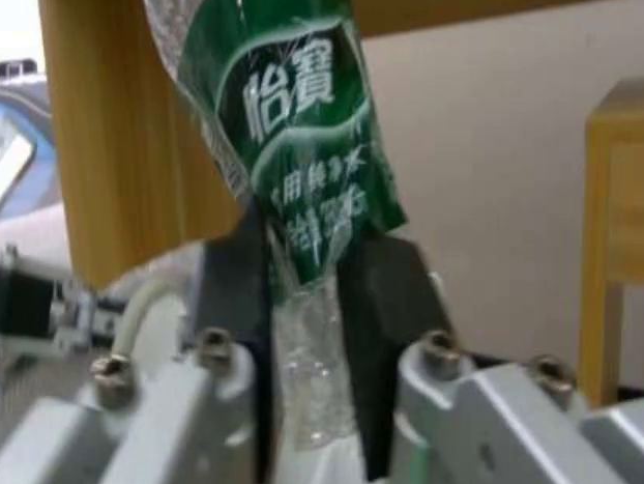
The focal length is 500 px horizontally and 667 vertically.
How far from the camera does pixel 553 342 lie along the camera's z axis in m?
0.966

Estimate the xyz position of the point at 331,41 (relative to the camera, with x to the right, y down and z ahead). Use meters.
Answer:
(0.002, -0.037, 0.124)

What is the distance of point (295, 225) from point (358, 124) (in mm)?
24

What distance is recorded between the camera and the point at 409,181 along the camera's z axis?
1.046 metres

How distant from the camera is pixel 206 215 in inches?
37.13

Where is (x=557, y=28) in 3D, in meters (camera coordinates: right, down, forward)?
(0.370, -0.255, 0.854)

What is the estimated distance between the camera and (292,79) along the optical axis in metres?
0.123

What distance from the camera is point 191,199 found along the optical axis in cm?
91.2

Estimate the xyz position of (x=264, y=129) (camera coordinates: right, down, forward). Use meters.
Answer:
(-0.014, -0.021, 0.125)

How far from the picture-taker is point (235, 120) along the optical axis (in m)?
0.126

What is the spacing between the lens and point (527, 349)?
0.991 m

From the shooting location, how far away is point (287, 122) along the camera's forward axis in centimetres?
12.4

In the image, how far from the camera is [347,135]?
12.7 centimetres
